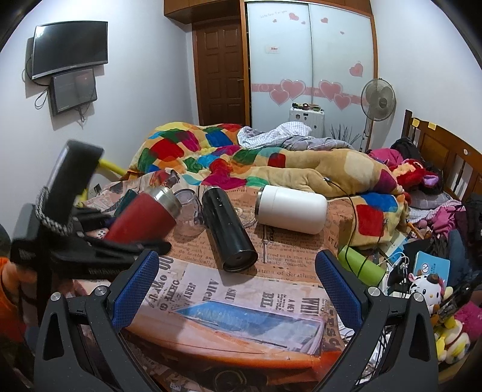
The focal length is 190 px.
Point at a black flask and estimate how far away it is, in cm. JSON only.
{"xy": [229, 229], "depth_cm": 31.7}
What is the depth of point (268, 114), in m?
1.977
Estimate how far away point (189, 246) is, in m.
0.364
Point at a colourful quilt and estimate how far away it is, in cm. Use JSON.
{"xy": [271, 163], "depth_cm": 80.1}
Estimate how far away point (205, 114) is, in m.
2.757
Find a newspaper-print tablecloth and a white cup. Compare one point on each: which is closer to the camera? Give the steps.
Newspaper-print tablecloth: pixel (247, 308), depth: about 25.6 cm
White cup: pixel (291, 210), depth: about 33.3 cm
Comparison: 25.6 < 33.3
Answer: newspaper-print tablecloth
